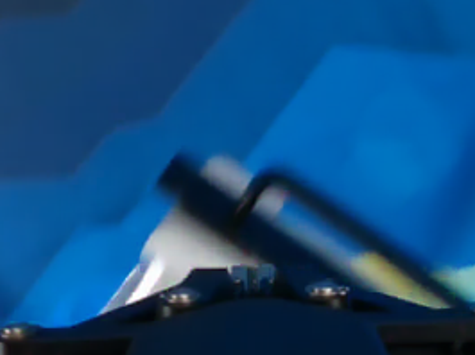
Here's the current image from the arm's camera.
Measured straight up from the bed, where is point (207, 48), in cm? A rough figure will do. 0
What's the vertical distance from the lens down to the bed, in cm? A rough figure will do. 46
